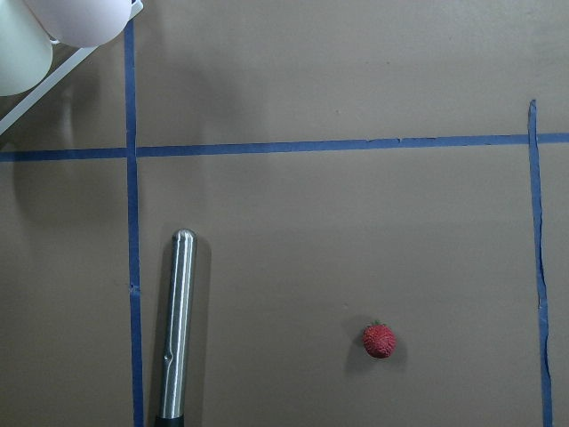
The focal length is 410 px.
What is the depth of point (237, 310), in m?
0.402
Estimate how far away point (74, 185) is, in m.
0.405
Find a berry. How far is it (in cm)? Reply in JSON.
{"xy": [380, 342], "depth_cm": 37.7}
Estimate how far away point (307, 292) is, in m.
0.404
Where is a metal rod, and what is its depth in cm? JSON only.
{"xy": [174, 359], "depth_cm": 38.0}
